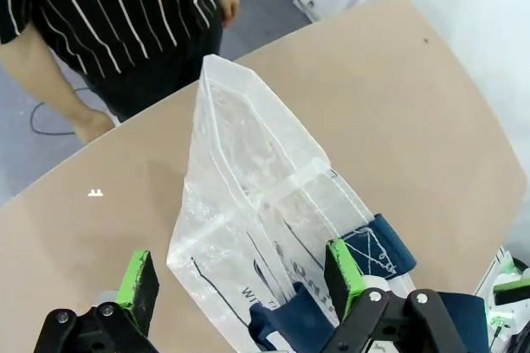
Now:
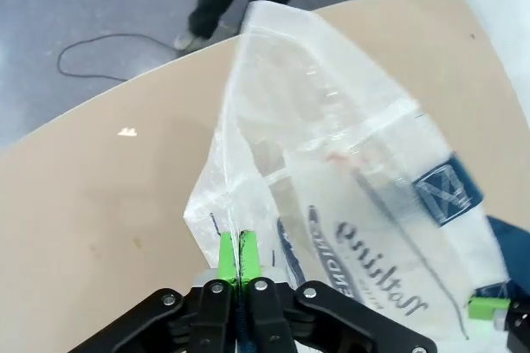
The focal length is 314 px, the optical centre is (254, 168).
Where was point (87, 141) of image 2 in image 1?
[59, 208]
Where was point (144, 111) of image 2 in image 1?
[107, 173]
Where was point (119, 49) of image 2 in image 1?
[87, 103]
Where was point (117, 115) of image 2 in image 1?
[83, 180]
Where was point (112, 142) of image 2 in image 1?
[82, 207]
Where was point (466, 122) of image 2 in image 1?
[429, 131]
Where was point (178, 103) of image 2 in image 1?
[139, 162]
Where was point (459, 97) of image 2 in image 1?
[418, 107]
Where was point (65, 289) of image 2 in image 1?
hidden
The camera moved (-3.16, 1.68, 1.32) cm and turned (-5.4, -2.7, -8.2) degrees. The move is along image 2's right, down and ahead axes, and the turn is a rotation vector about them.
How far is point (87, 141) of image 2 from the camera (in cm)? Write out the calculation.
Same point in image 1: (59, 208)
Lens distortion: too large to triangulate
Depth ≈ 35.8 cm
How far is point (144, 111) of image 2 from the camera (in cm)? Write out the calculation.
Same point in image 1: (107, 173)
Lens distortion: too large to triangulate
Depth ≈ 37.8 cm
